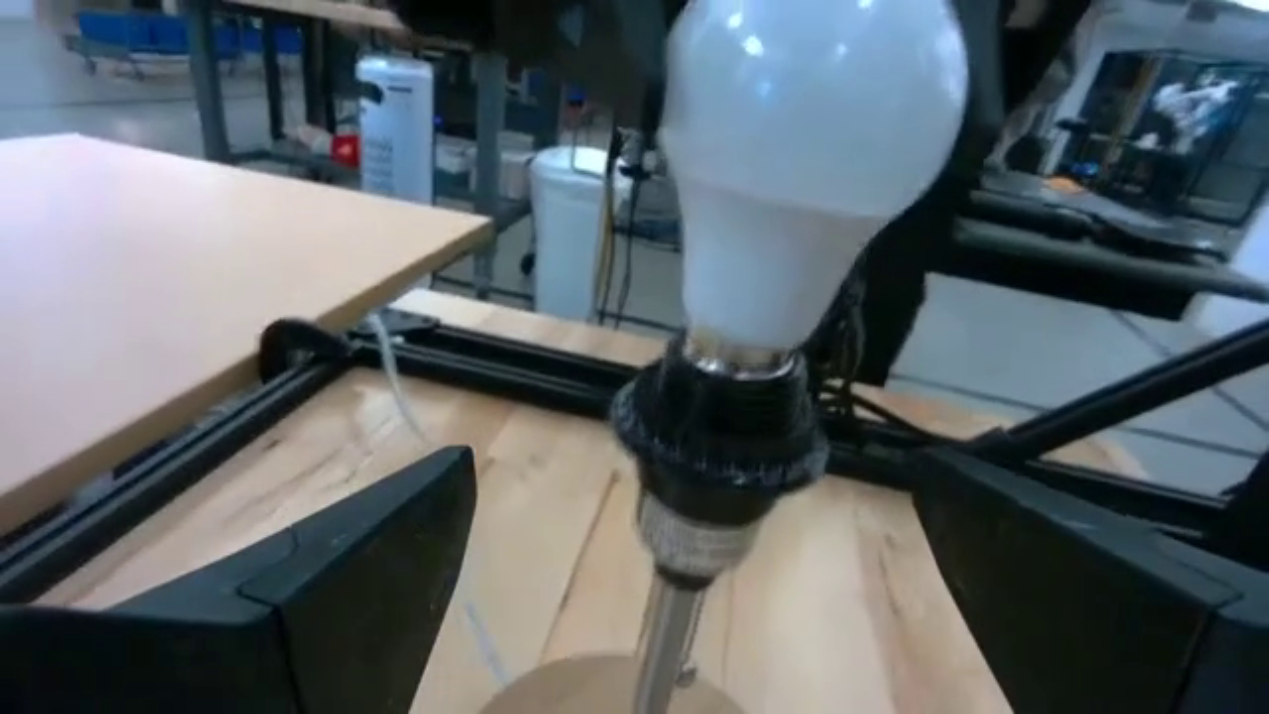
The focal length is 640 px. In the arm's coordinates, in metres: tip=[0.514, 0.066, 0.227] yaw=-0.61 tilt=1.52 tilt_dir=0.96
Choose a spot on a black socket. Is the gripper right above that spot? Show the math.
Black socket: pixel (718, 425)
Going straight down, the gripper lands: below the image
Offset right in the image: about 0.008 m
Offset up in the image: about 0.034 m
Image right, in the arm's axes = (cos(yaw), sin(yaw)) = (cos(-0.61), sin(-0.61)) = (0.820, -0.573)
Image up, in the arm's axes = (-sin(yaw), cos(yaw)) = (0.573, 0.820)
Move = offset right * image right + offset up * image up = 0.008 * (0.820, -0.573) + 0.034 * (0.573, 0.820) = (0.026, 0.023) m
New position = tip + move = (0.514, 0.066) + (0.026, 0.023) = (0.540, 0.089) m
Length of the move = sqrt(0.026^2 + 0.023^2) = 0.035 m
Lined up (within 0.02 m)? 0.035 >= 0.02, so no
